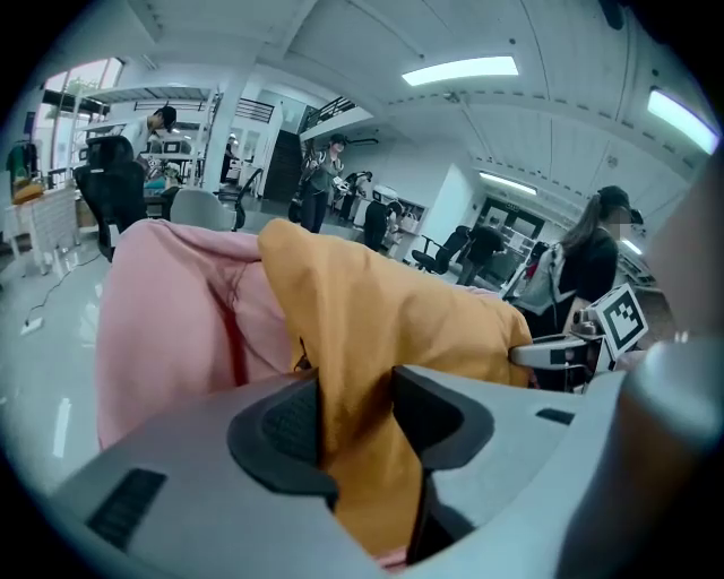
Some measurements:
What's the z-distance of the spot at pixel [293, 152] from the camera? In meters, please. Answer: 5.061
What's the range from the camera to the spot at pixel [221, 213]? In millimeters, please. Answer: 879
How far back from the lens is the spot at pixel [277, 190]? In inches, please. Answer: 165.1
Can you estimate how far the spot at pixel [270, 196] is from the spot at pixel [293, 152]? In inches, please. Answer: 106.4
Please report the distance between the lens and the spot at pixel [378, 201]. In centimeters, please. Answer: 282.1
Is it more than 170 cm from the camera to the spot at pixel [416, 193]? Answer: yep
